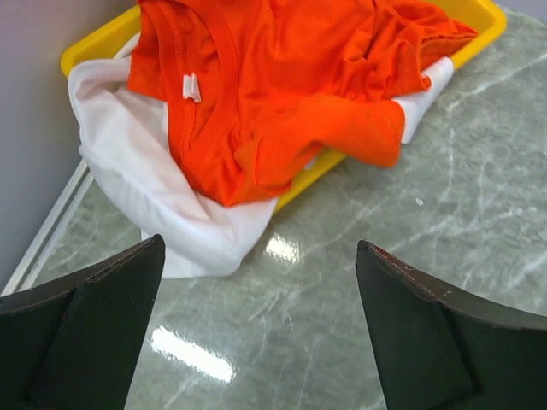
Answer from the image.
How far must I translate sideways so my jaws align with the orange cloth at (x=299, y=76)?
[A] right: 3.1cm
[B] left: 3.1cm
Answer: A
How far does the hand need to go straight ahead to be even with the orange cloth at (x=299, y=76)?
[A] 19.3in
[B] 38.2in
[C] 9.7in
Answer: C
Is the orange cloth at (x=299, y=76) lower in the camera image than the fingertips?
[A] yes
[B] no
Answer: B
